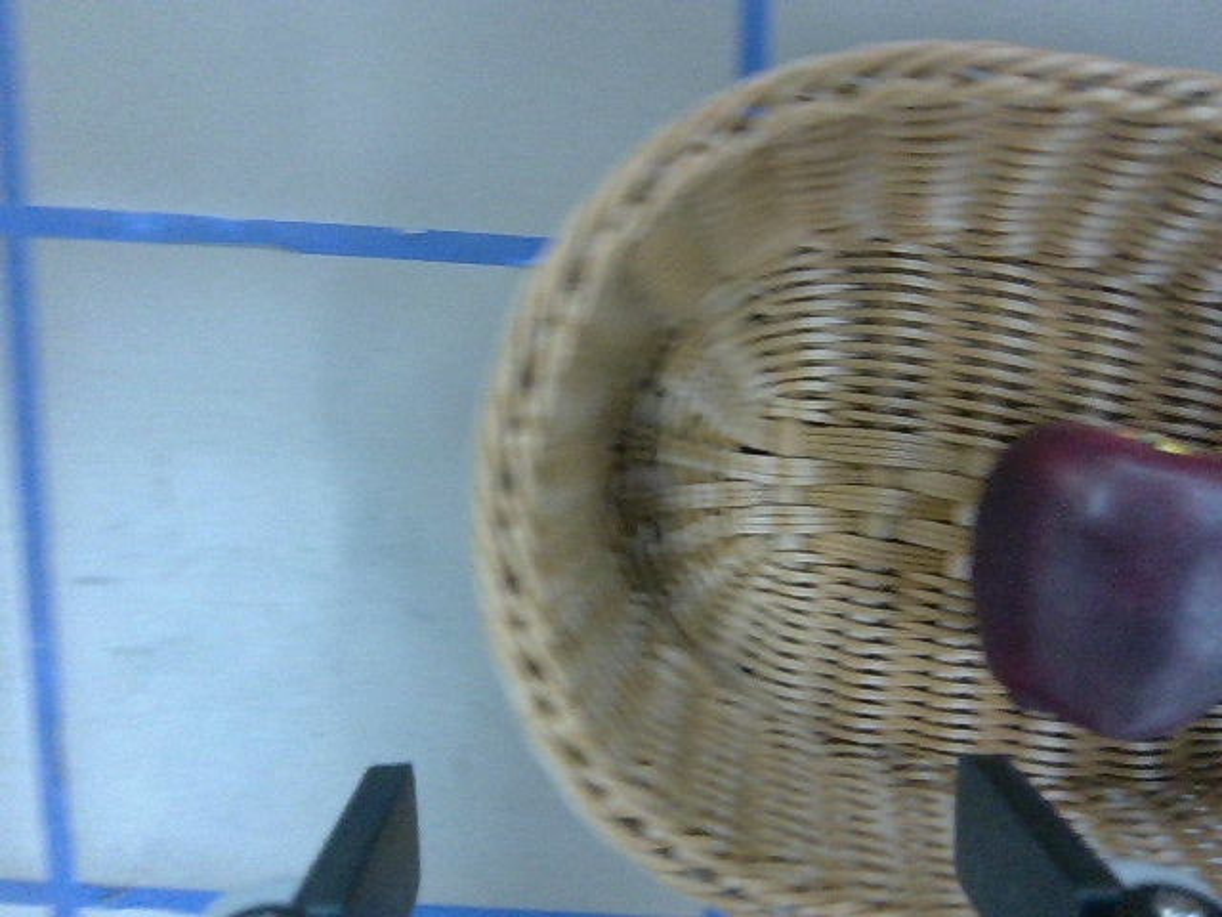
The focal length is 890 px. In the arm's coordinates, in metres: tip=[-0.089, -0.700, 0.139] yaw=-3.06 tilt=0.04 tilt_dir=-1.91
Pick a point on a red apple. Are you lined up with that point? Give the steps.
Red apple: pixel (1096, 553)
Spot straight below the gripper: (646, 604)
Offset right in the image ≈ 0.119 m
Offset up in the image ≈ 0.023 m
Image right, in the arm's axes = (cos(yaw), sin(yaw)) = (cos(-3.06), sin(-3.06)) = (-0.997, -0.082)
Image up, in the arm's axes = (-sin(yaw), cos(yaw)) = (0.082, -0.997)
Move = offset right · image right + offset up · image up = 0.119 · (-0.997, -0.082) + 0.023 · (0.082, -0.997) = (-0.117, -0.033) m
New position = tip + move = (-0.089, -0.700) + (-0.117, -0.033) = (-0.206, -0.733) m
Length of the move = √((-0.117)² + (-0.033)²) = 0.122 m
Lined up (within 0.02 m)? 0.122 ≥ 0.02, so no
